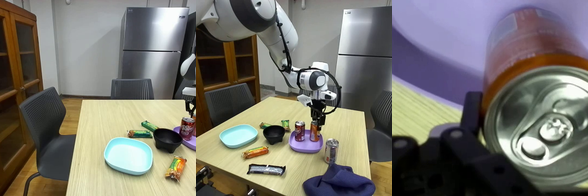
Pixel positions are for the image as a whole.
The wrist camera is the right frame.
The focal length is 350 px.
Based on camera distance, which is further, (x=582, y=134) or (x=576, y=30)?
(x=576, y=30)

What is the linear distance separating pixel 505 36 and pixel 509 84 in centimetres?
5.7

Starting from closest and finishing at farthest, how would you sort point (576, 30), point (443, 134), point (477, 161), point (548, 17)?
point (477, 161)
point (443, 134)
point (548, 17)
point (576, 30)

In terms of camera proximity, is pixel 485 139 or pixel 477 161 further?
pixel 485 139

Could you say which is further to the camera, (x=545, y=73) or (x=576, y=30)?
(x=576, y=30)

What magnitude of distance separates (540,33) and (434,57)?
3.45 inches

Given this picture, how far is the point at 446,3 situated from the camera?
219 millimetres

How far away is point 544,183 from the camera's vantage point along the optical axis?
0.143 m

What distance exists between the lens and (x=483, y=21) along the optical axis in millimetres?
222

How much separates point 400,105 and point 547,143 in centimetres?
14.2

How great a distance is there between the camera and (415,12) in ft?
0.727

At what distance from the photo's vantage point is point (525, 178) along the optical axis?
0.313 feet

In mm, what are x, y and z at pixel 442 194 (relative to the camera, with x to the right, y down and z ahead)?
(-16, 33, 123)

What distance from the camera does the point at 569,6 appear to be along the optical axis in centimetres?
21.7

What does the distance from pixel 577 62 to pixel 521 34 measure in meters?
0.045

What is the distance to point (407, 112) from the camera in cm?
25.1

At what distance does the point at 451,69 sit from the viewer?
22.8 centimetres

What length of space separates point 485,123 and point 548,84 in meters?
0.028

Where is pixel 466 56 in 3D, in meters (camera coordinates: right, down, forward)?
(-0.016, -0.027, 0.229)

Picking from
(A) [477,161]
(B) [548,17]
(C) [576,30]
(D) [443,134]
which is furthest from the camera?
(C) [576,30]

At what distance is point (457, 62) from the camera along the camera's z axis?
22.9 centimetres

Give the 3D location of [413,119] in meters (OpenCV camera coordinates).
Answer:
(-0.055, 0.015, 0.253)
